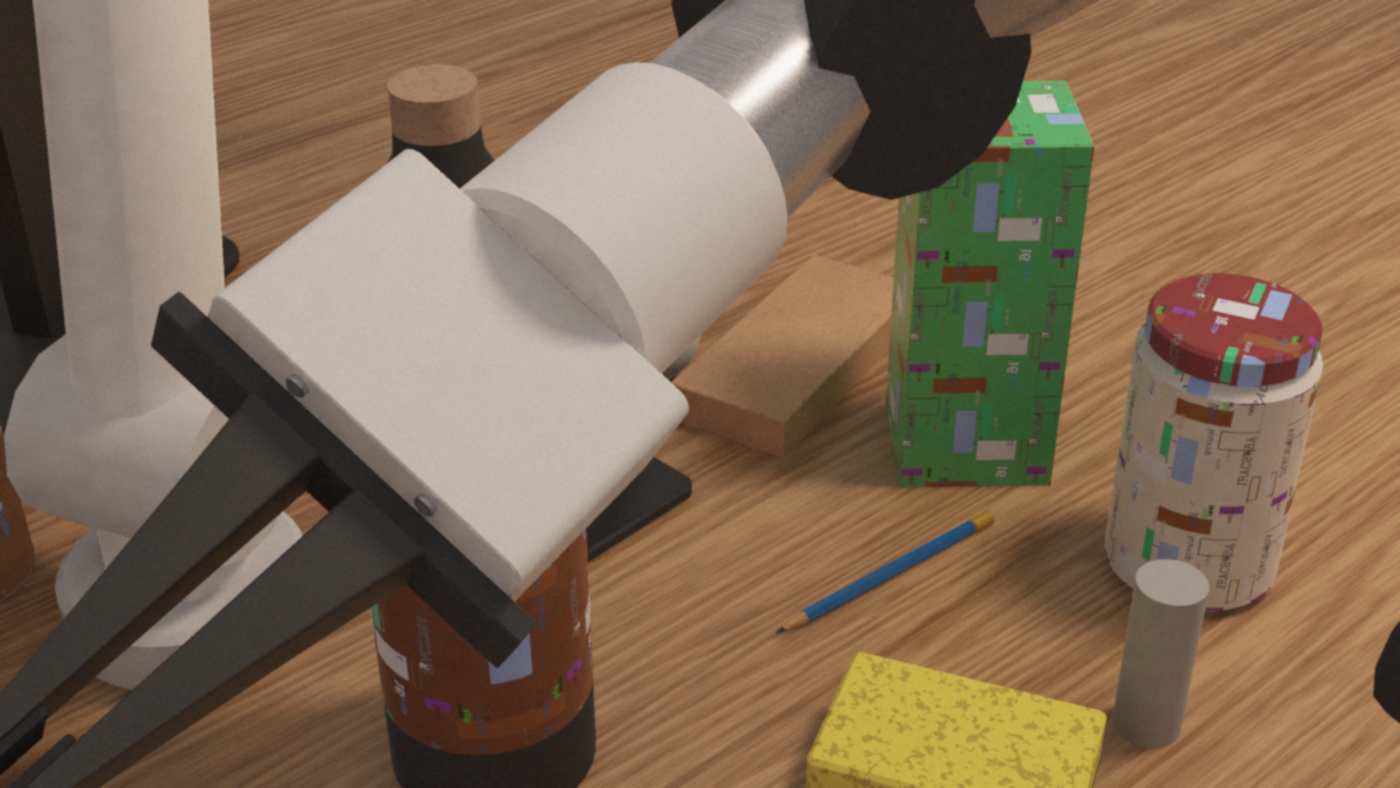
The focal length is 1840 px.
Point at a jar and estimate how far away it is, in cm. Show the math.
Position in the image: (1215, 432)
Edges: (1123, 420), (1301, 460)
Size in pixels = √((1301 − 1123)² + (460 − 420)²) = 182 px
Real size ≈ 7.9 cm
Depth = focal length × real size ÷ size in pixels = 1840 × 7.9 ÷ 182 = 79.9 cm
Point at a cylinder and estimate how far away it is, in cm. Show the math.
Position in the image: (1159, 652)
Edges: (1124, 647), (1194, 660)
Size in pixels = √((1194 − 1124)² + (660 − 647)²) = 71 px
Real size ≈ 2.9 cm
Depth = focal length × real size ÷ size in pixels = 1840 × 2.9 ÷ 71 = 75.2 cm
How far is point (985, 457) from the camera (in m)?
0.934
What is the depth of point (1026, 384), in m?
0.909
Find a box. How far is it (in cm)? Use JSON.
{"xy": [791, 357], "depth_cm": 100.2}
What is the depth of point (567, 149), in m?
0.390
